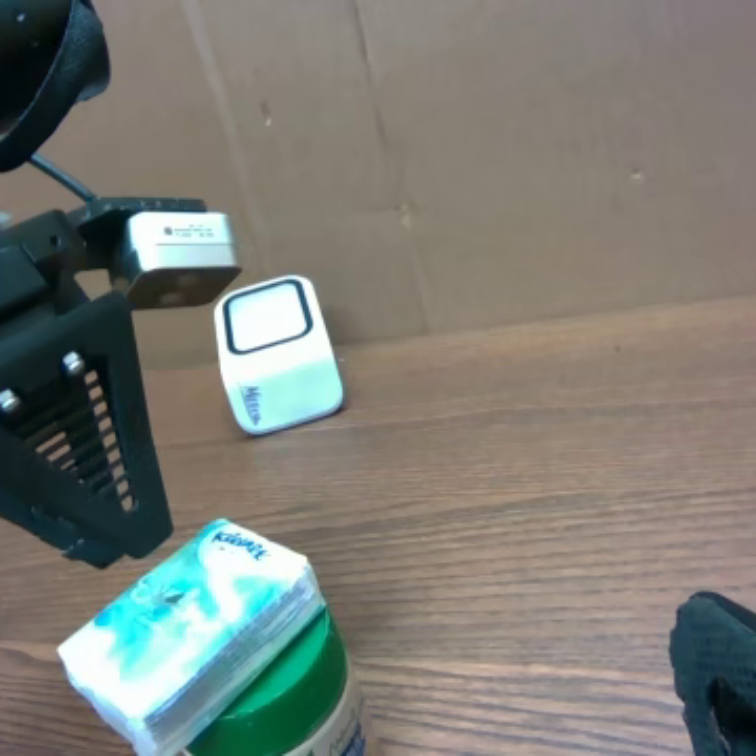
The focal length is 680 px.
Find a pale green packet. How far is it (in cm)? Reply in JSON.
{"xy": [171, 652], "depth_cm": 20.9}
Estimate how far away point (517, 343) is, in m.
0.590
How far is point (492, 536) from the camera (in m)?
0.378
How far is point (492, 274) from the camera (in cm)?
61.3
